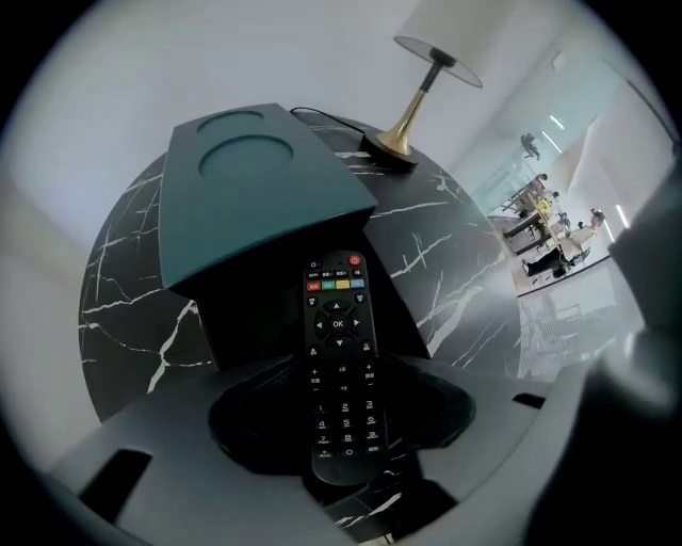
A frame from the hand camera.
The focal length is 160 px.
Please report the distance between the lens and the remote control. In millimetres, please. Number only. 85
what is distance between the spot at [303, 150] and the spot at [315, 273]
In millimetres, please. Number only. 112
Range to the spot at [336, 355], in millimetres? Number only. 87
